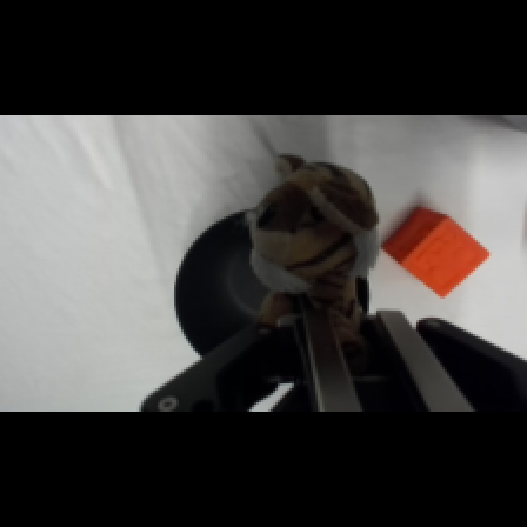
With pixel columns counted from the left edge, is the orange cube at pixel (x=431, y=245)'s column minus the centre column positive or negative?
Positive

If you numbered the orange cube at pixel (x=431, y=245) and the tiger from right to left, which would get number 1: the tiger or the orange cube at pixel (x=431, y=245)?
The orange cube

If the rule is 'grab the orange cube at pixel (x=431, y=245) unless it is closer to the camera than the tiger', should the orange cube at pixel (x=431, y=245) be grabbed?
Yes

